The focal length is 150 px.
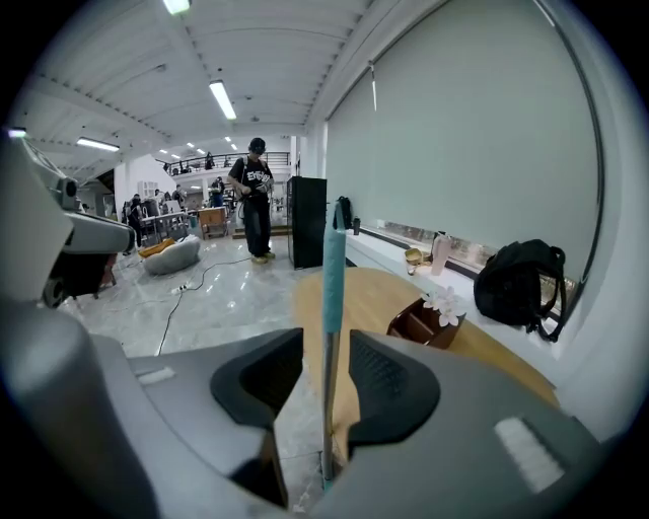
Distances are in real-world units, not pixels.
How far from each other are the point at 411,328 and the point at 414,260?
30.21 inches

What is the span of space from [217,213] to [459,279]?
443.5 centimetres

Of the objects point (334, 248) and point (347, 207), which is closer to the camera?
point (334, 248)

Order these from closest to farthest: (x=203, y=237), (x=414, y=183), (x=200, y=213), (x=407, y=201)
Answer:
(x=414, y=183) → (x=407, y=201) → (x=200, y=213) → (x=203, y=237)

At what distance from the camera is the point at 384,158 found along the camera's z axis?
1291 mm

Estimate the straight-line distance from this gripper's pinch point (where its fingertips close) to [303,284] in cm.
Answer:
54.9

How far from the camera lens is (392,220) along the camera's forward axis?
1.347m

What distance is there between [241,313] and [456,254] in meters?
1.672

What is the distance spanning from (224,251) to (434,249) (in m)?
2.882

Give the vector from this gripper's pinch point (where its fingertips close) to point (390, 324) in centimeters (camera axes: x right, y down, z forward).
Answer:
(15.9, 10.9, 23.0)

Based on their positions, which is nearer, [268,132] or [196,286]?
[196,286]

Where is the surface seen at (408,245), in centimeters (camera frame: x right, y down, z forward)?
(72.1, -10.6, 128.3)

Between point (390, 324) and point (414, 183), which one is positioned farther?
point (414, 183)

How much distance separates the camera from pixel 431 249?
3.516 ft

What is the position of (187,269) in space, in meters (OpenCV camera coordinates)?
(-1.934, 0.159, 1.665)

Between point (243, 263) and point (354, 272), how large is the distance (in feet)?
5.768

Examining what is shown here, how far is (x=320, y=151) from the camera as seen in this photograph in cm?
279.0

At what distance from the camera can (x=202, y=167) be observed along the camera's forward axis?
13.209ft

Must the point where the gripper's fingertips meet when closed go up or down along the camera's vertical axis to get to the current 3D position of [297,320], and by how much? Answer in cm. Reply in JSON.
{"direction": "down", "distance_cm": 14.0}

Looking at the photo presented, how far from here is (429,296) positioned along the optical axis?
331 mm

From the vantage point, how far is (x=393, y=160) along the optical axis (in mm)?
1181

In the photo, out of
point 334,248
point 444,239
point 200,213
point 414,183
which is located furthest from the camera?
point 200,213

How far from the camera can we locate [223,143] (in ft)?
13.058

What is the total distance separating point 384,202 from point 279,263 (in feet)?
4.891

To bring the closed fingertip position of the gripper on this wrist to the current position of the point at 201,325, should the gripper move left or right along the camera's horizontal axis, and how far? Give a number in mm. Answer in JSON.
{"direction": "left", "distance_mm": 905}

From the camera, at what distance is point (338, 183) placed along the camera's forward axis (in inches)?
95.58

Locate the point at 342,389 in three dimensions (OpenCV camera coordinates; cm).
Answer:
(2.8, 25.6, 24.1)
